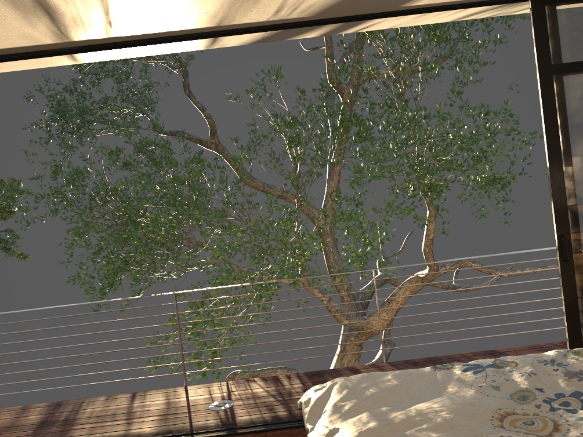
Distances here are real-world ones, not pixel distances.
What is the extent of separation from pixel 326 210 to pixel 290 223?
2.00ft

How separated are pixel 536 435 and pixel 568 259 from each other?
1.79 m

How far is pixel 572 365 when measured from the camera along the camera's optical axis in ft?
6.75

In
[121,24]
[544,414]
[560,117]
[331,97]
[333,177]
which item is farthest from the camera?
[331,97]

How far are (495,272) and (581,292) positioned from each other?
8.04 m

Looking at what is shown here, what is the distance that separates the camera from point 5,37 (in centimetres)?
276

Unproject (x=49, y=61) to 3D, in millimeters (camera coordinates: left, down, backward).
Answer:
(1692, -1104, -3699)

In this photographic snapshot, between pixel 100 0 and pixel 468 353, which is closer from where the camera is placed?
pixel 100 0

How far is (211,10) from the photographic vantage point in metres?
2.61

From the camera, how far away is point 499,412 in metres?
1.71

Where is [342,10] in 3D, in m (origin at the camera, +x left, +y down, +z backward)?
(-0.30, -1.20, -2.92)

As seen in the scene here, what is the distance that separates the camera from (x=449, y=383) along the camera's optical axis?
2.05 m

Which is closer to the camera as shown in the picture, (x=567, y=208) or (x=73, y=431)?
(x=567, y=208)

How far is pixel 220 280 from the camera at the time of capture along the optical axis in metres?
7.49

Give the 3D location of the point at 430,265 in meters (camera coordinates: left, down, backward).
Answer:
(-2.63, 0.89, -9.58)

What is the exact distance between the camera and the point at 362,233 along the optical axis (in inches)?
282

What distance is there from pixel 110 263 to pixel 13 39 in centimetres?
642

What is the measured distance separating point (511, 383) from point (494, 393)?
0.42 feet

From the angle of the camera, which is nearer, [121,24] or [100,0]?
[100,0]

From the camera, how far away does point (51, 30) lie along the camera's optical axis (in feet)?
8.88

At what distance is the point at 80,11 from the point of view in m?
2.39

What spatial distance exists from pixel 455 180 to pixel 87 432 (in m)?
4.50

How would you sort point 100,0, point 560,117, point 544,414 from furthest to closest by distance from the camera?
point 560,117 → point 100,0 → point 544,414
